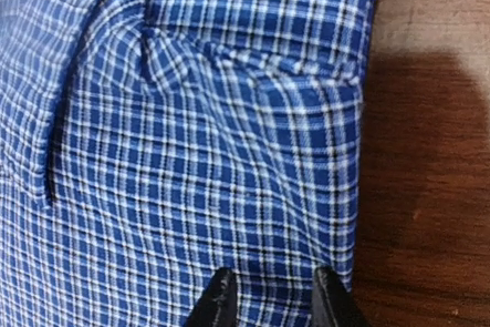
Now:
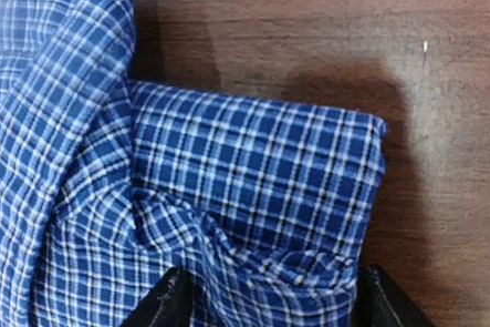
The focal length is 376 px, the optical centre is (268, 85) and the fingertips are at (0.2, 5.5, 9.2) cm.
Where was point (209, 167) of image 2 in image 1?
out of view
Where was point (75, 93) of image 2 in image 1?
out of view
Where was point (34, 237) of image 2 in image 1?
[56, 80]
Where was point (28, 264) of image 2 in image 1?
[48, 110]
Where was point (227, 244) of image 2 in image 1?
[226, 50]
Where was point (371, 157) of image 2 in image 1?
out of view
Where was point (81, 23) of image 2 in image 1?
out of view
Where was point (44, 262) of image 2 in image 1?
[63, 119]
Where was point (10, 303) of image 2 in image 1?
[30, 163]
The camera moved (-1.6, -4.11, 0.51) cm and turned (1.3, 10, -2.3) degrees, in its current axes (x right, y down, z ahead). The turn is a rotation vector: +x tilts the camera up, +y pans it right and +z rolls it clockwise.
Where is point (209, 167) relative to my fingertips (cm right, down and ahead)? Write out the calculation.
In image 1: out of view, so can't triangulate
Estimated depth ≈ 8.8 cm
Right of the camera = (x − centre x) × depth ÷ focal length = (209 − 268) × 8.8 ÷ 376 = -1.4 cm
Down from the camera = (y − centre y) × depth ÷ focal length = (167 − 85) × 8.8 ÷ 376 = 1.9 cm
Offset = (right, down, depth) − fingertips = (-1.4, 1.9, 8.8) − (0.2, 5.5, 9.2) = (-1.6, -3.6, -0.4) cm
If I closed now, would that point be between the fingertips? no
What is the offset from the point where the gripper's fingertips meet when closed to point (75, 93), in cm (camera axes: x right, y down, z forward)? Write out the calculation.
In image 1: out of view, so can't triangulate
Estimated depth ≈ 8.7 cm
Right of the camera ≈ -4.9 cm
Down from the camera ≈ 0.2 cm
Offset = (right, down, depth) − fingertips = (-4.9, 0.2, 8.7) − (0.2, 5.5, 9.2) = (-5.1, -5.3, -0.5) cm
If I closed now, would that point be between the fingertips? no
